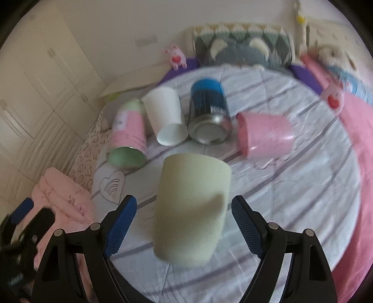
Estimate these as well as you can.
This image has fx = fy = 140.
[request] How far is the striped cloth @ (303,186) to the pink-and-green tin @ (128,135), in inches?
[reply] Roughly 10.3 in.
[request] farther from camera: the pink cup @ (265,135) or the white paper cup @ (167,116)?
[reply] The white paper cup.
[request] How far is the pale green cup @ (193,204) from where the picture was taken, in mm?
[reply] Roughly 116 mm.
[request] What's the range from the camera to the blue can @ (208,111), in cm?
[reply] Roughly 17.9 cm.
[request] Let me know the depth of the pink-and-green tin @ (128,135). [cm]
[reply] Roughly 20.4 cm.
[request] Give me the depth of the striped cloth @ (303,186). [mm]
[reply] Roughly 139 mm.
